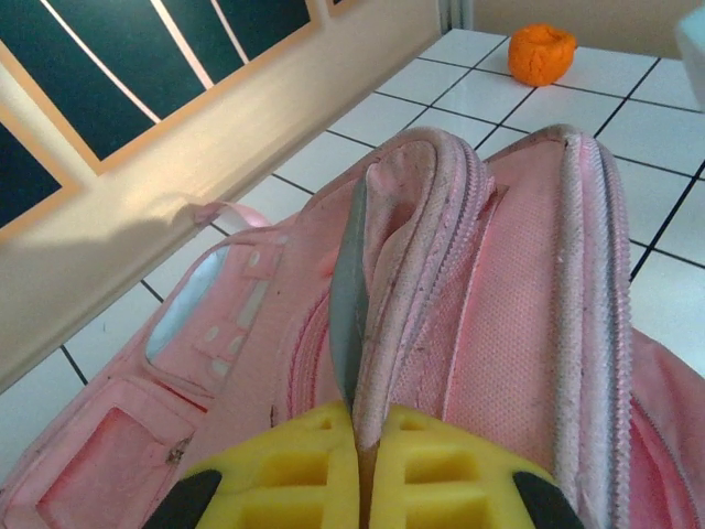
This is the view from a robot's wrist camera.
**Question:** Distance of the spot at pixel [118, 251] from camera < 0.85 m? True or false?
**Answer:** True

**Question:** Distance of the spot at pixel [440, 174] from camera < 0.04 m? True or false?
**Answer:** False

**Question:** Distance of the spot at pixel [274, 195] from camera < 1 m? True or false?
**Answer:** True

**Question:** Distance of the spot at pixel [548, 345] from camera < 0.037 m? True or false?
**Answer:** False

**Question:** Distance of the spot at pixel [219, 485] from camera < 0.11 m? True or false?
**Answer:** True

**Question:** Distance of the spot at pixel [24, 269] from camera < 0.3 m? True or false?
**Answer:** False

